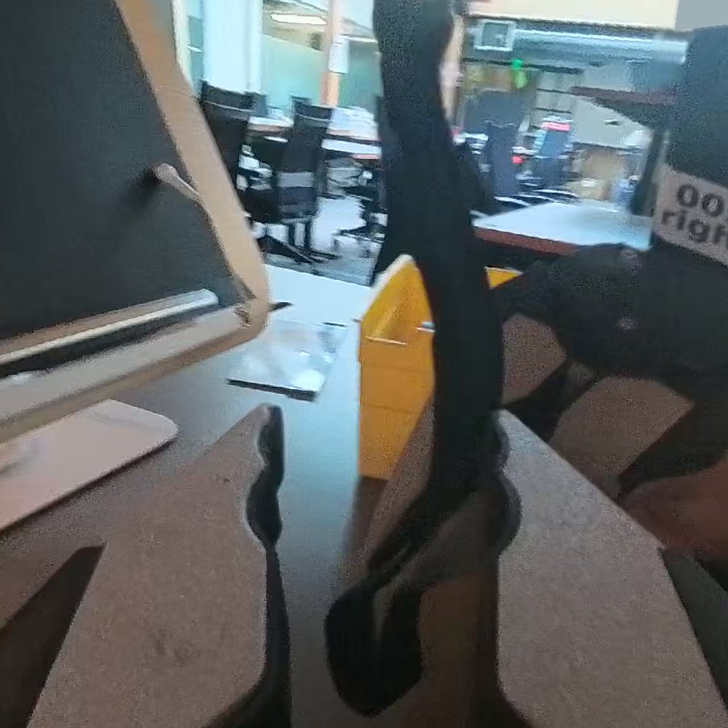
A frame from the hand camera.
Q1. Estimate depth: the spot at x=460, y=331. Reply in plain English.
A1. The depth is 0.134 metres.

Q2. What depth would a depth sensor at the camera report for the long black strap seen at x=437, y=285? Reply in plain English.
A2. Depth: 0.133 metres.

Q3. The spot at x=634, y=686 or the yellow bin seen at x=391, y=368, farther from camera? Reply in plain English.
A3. Farther: the yellow bin seen at x=391, y=368

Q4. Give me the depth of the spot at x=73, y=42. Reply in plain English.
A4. Maybe 0.365 metres.

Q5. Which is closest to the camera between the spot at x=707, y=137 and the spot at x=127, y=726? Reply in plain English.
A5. Closer: the spot at x=127, y=726

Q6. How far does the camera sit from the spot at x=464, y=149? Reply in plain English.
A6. The camera is 2.002 metres from the spot at x=464, y=149.

